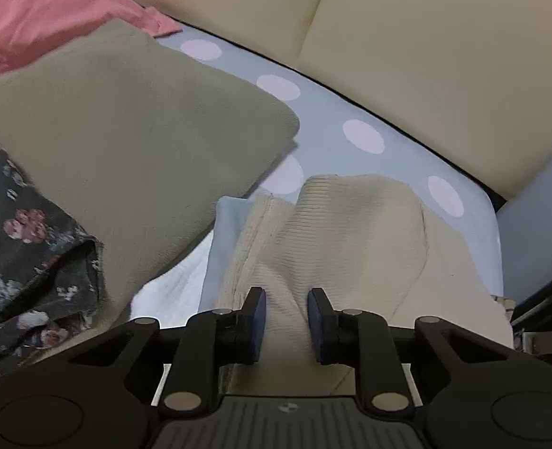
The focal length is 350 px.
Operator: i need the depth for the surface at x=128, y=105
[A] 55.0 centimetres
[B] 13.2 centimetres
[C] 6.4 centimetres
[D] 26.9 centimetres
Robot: [D]
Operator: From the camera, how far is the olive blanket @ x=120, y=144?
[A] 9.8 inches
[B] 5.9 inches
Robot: [A]
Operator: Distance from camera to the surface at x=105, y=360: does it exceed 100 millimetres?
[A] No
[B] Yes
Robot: [A]
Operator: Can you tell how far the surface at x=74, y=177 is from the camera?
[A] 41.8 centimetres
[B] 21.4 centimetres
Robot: [B]
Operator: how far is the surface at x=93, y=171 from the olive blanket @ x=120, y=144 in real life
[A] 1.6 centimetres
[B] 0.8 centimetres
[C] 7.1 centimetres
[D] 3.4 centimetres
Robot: [D]
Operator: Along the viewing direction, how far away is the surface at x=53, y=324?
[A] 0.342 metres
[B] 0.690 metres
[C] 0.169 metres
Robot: [C]
